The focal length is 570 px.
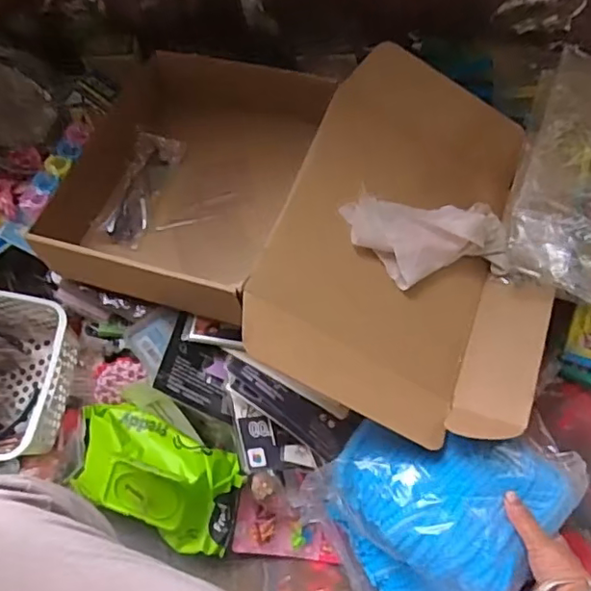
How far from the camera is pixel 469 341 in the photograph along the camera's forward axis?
65.3 centimetres

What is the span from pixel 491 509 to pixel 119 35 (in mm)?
832

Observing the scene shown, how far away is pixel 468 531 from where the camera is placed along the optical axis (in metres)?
0.547

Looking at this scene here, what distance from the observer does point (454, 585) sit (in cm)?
53.8

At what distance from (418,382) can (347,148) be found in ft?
0.906

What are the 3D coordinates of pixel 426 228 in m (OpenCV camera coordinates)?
(0.149, -0.076, 0.647)

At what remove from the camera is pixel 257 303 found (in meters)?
0.554

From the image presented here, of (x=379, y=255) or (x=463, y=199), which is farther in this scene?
(x=463, y=199)

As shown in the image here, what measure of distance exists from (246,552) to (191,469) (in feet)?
0.445

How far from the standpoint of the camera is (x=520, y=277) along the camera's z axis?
684 millimetres

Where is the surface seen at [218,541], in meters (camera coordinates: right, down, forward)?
(-0.090, 0.284, 0.660)

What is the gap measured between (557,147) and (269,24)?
47.3cm

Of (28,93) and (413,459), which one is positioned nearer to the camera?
(413,459)

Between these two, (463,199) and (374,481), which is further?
(463,199)

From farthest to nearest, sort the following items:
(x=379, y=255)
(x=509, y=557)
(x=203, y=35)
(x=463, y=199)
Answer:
(x=203, y=35), (x=463, y=199), (x=379, y=255), (x=509, y=557)

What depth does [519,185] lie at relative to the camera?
28.36 inches

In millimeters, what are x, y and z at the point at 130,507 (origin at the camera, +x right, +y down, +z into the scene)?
(-185, 238, 639)

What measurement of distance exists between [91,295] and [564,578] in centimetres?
58.9

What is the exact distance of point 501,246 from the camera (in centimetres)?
66.2

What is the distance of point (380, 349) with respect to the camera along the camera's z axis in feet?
2.002

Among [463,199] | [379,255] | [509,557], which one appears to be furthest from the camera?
[463,199]

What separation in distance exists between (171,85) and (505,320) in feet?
1.790

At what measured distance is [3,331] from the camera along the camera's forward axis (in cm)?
75.3
